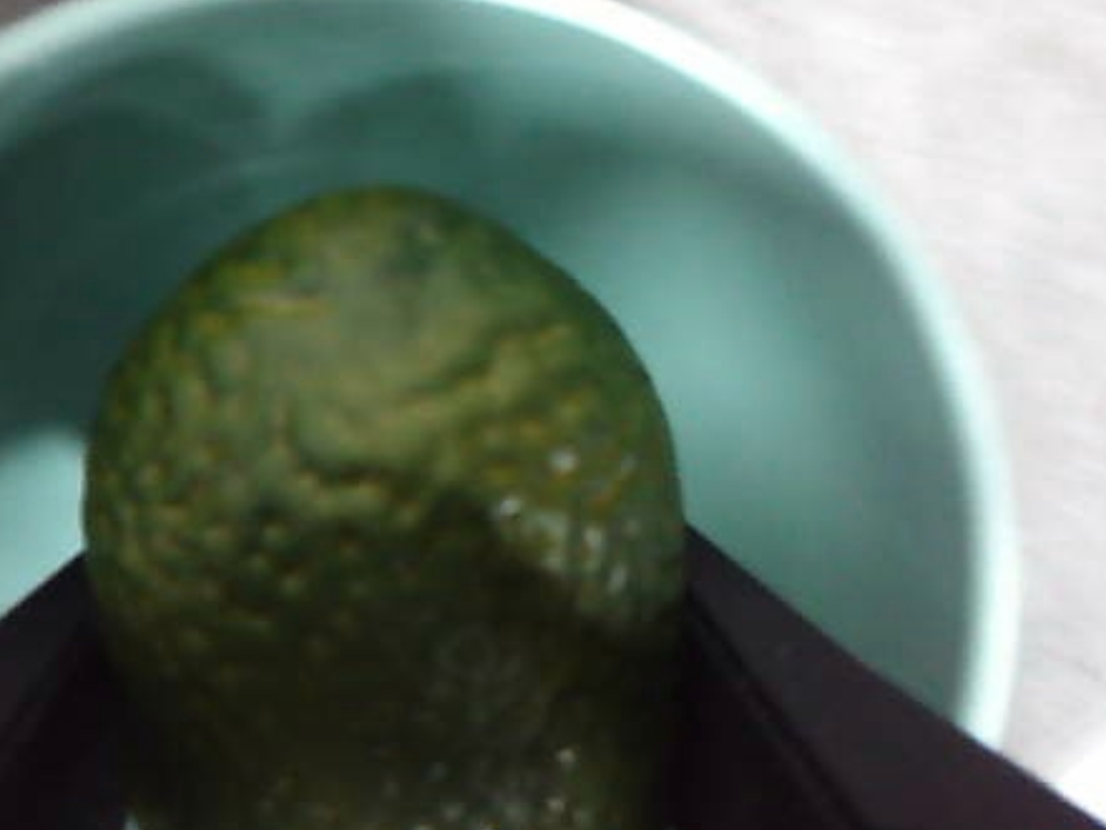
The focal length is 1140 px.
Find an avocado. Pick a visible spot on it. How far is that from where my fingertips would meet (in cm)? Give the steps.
Where the fingertips would meet: at (407, 533), depth ≈ 12.3 cm
Avocado: at (383, 499), depth ≈ 7.7 cm
Ahead = object depth - fingertip depth = 7.7 - 12.3 = -4.6 cm
Right of the fingertips ≈ -0.2 cm
Down from the fingertips ≈ -1.3 cm
Total distance = sqrt(ahead^2 + right^2 + down^2) = sqrt((-4.6)^2 + (-0.2)^2 + (-1.3)^2) = 4.8 cm
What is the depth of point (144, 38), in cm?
10.1
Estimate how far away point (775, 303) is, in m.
0.126
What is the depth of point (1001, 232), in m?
0.170
